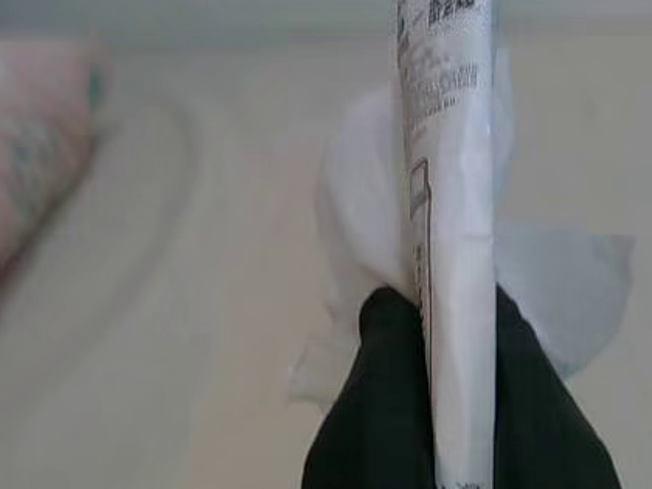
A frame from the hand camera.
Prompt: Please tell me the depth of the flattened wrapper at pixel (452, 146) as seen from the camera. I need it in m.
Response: Approximately 0.08 m.

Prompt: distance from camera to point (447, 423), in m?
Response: Roughly 0.07 m.

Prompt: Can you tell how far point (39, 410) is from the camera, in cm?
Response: The depth is 35 cm.

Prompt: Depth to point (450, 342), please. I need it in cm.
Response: Depth: 7 cm.

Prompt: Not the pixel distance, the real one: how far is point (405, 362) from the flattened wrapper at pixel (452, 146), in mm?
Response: Somewhere around 30 mm.

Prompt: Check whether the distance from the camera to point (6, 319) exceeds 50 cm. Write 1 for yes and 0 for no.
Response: 0

